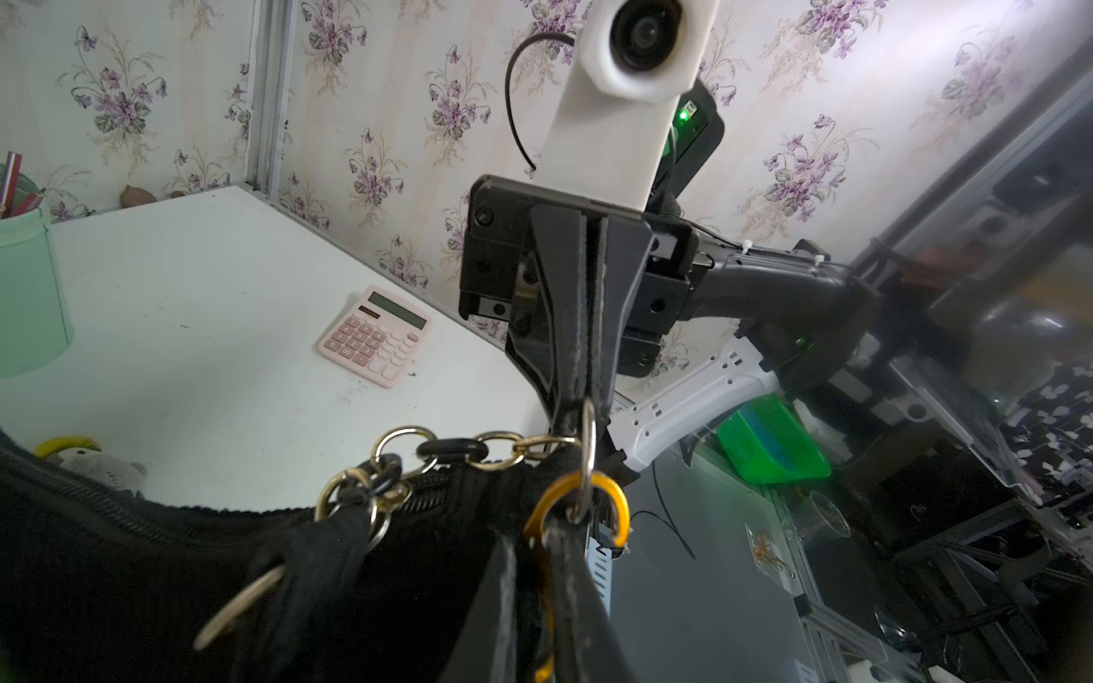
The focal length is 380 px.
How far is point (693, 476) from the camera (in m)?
0.769
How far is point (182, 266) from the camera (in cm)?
53.1
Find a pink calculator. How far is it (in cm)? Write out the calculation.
Pixel: (373, 340)
Edges: (343, 316), (416, 355)
Size in the image = sqrt((416 - 343)^2 + (355 - 316)^2) = 83 px
Actual size: about 12.2 cm
Depth = focal length * actual size / size in the image = 380 * 12.2 / 83 = 55.9 cm
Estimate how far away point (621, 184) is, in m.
0.150
